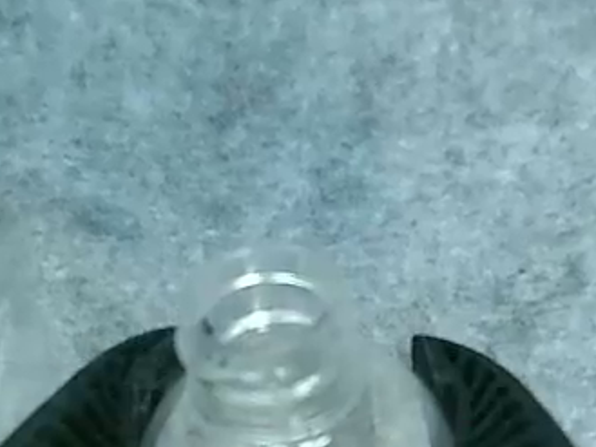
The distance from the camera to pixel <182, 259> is 13.7 centimetres.
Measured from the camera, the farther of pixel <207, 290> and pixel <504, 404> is pixel <207, 290>.
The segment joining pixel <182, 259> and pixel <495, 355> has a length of 5.6 centimetres.
